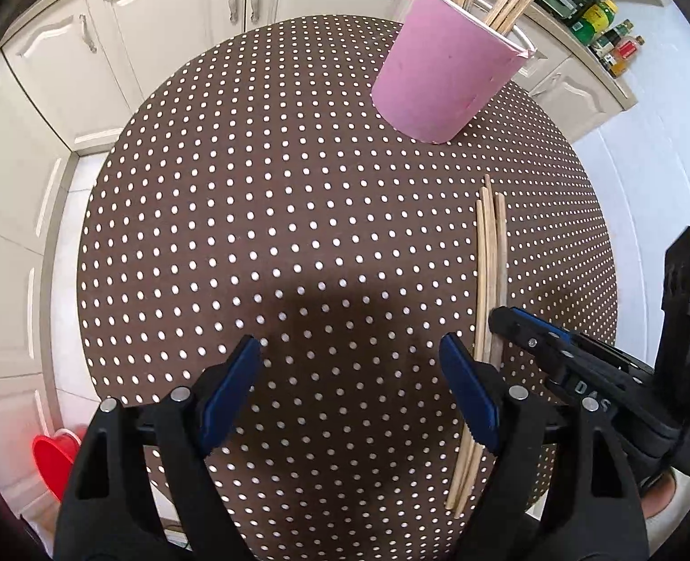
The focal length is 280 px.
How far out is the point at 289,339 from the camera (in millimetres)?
142

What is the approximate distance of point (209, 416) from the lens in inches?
2.66

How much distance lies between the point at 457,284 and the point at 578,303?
0.566ft

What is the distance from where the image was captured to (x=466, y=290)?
0.173 m

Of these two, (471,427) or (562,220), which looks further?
(562,220)

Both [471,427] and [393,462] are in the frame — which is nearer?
[471,427]

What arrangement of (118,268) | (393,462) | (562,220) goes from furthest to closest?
(562,220)
(393,462)
(118,268)

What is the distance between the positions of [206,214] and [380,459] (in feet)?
0.573

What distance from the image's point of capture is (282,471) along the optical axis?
12.8 cm

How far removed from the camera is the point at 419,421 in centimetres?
15.1

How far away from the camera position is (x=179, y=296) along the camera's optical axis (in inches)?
5.13

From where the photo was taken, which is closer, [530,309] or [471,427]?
[471,427]

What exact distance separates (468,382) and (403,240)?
101mm

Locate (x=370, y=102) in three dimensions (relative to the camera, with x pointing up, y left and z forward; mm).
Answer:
(135, -19, 180)

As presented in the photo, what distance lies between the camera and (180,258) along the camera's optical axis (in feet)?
0.437

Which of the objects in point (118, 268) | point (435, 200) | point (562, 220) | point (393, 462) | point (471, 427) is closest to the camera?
point (471, 427)

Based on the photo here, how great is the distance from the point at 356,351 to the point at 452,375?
0.060m

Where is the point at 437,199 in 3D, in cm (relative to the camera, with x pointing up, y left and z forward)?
(5.5, -6.4, 17.9)

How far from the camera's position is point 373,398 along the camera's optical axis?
147mm

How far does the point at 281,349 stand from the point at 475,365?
0.310 feet

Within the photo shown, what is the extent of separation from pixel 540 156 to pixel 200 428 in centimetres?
36.1

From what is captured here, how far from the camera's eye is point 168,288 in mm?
129

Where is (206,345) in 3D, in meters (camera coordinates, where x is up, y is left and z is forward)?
(-0.035, 0.072, 0.130)
